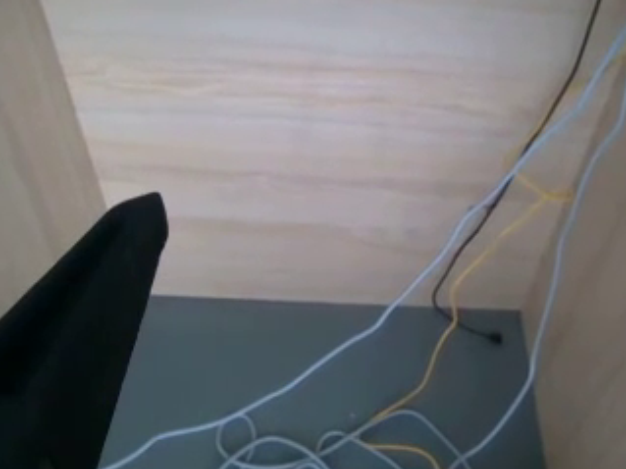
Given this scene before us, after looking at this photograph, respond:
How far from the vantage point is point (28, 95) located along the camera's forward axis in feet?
2.706

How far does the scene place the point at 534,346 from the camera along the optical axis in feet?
3.696

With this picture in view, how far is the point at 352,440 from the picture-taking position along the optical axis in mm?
1066

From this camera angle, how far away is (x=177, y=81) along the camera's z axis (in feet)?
2.979

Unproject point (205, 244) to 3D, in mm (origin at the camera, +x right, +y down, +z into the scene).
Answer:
(-175, 19, 1137)

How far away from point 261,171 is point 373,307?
36.1 cm

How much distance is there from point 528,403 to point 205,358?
22.05 inches

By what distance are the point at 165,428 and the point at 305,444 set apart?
22.6 centimetres

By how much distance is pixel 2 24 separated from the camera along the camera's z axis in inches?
29.82

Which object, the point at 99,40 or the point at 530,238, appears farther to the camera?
the point at 530,238

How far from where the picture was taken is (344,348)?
116.4 cm

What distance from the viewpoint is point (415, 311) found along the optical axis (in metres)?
1.206

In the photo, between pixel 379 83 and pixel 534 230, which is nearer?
pixel 379 83

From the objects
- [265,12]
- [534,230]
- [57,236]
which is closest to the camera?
[265,12]

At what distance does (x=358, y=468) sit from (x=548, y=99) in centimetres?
62.9

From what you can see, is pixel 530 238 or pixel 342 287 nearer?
pixel 530 238

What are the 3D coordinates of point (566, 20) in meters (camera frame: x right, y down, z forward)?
(0.315, -0.264, 0.796)

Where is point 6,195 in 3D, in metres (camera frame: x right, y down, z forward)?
(-0.342, -0.044, 0.787)

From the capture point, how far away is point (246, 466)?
1.051 meters

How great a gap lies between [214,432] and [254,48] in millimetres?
606

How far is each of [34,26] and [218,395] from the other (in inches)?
24.43

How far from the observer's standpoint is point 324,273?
1.175 m

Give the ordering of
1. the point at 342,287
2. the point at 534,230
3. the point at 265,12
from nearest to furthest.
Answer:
the point at 265,12 → the point at 534,230 → the point at 342,287
